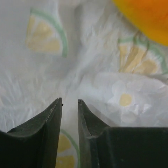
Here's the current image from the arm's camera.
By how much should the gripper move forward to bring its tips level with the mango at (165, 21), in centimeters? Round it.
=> 7
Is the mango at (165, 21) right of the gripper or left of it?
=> right
